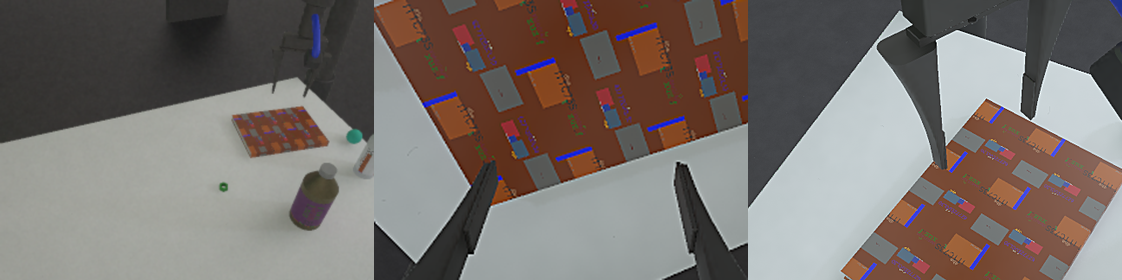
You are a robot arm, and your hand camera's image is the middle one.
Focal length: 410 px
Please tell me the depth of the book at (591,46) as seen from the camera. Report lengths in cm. approximately 25.0 centimeters
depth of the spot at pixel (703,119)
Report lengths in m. approximately 0.267 meters
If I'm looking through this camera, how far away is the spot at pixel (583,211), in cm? approximately 32.8 centimeters
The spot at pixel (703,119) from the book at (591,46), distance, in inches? approximately 3.5 inches
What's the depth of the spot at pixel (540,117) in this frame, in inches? approximately 10.8 inches
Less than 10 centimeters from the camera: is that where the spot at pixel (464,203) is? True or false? false
